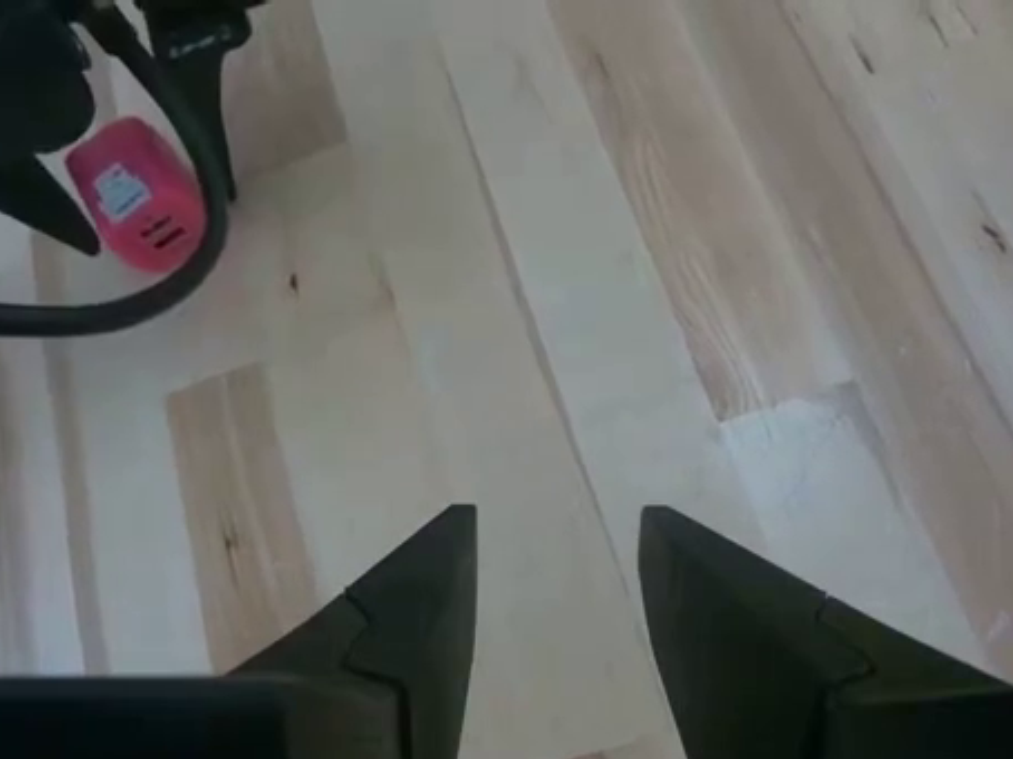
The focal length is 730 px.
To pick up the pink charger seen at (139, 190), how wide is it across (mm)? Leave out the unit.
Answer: 36
